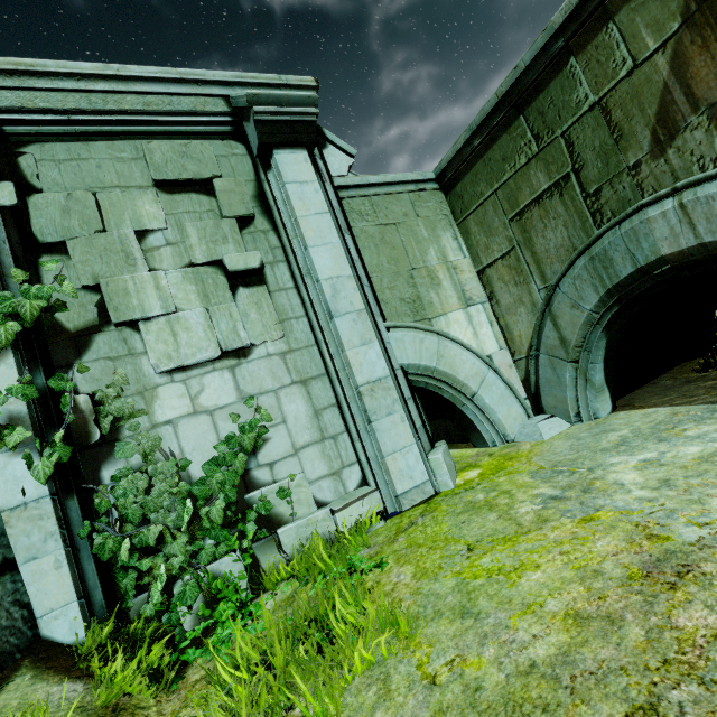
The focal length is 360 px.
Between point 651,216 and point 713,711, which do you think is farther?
point 651,216

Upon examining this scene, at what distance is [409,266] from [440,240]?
90 cm

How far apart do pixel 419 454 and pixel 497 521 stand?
4.27 feet

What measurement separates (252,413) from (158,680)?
2.35m

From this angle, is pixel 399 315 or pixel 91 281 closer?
pixel 91 281

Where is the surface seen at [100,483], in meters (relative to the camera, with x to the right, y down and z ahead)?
(-2.53, 1.22, 3.51)

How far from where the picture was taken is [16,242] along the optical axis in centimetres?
354

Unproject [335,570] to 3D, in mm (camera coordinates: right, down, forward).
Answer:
(-207, 1910, 3225)

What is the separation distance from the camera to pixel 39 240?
3744 mm

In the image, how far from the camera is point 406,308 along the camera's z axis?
5.67 meters

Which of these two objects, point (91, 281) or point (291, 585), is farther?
point (91, 281)

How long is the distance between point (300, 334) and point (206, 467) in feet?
6.22

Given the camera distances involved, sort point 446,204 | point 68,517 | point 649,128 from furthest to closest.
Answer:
point 446,204
point 649,128
point 68,517

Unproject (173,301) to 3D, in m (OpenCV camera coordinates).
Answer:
(-2.08, -0.64, 4.03)

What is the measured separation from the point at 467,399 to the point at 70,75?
6477 millimetres

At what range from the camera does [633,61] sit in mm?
3760

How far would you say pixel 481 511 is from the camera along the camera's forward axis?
359cm

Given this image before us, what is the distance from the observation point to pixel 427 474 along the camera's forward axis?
4.39 meters

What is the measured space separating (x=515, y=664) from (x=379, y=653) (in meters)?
0.89

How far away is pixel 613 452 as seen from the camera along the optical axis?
386 cm

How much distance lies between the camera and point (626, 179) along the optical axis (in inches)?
161

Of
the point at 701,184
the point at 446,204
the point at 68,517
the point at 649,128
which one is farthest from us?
the point at 446,204

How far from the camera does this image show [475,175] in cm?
584
